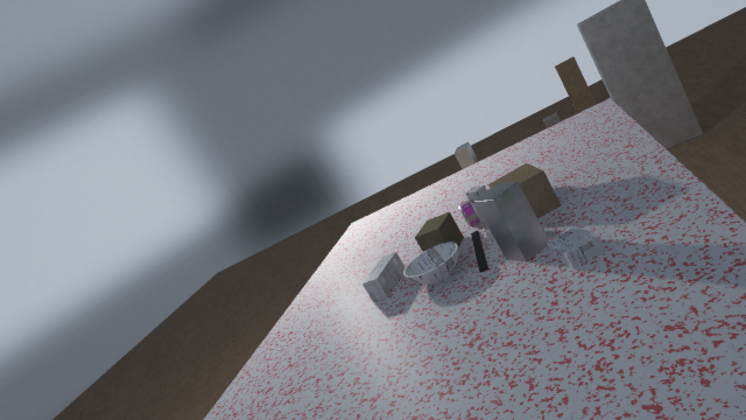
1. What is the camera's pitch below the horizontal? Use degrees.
11 degrees.
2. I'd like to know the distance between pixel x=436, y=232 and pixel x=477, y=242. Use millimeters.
81 millimeters.
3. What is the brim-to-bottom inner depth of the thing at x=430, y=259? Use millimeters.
35 millimeters.
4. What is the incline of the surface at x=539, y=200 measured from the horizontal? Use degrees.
90 degrees.
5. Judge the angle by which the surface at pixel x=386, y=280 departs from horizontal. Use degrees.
90 degrees.
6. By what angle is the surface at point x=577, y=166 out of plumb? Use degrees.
90 degrees.
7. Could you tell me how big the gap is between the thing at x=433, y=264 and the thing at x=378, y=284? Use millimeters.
52 millimeters.
